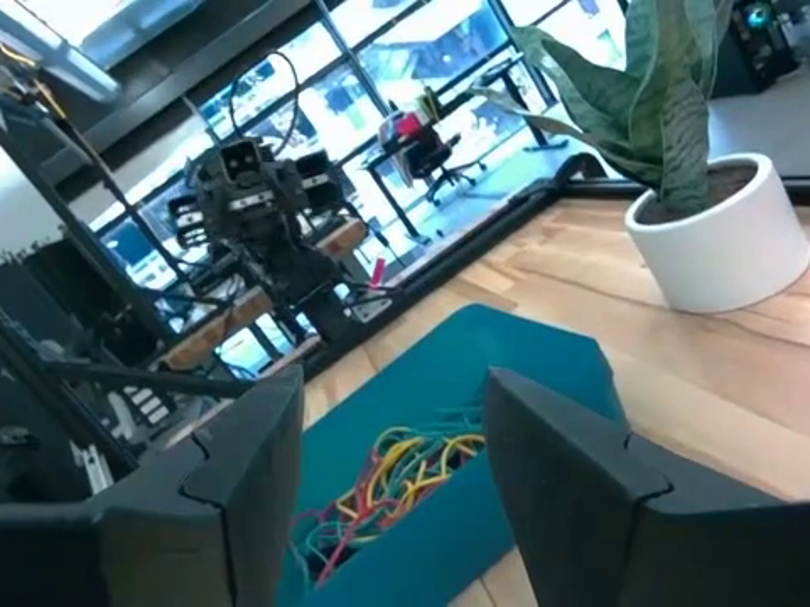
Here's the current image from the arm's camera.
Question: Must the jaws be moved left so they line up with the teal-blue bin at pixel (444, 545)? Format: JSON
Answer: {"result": false}

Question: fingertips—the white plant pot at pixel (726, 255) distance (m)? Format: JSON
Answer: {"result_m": 0.344}

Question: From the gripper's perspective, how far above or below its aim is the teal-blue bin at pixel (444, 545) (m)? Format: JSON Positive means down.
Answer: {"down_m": 0.171}

